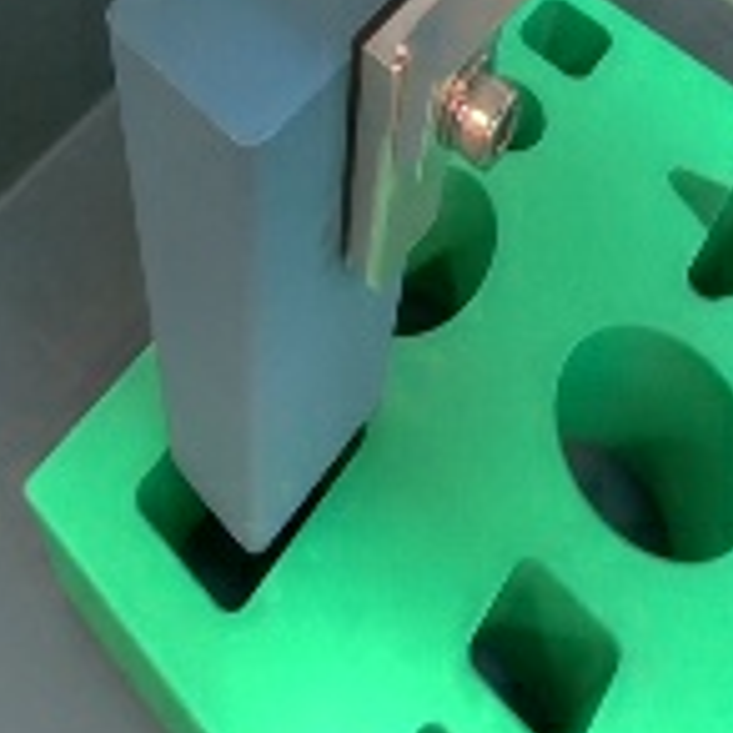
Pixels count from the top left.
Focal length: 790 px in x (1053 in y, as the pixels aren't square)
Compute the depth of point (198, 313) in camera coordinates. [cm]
13.6 cm
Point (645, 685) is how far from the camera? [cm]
18.4 cm
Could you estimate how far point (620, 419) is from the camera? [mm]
253 mm
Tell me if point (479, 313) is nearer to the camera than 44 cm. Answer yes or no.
yes
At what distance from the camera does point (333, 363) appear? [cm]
16.0 cm
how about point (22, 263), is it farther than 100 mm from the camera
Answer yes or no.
yes
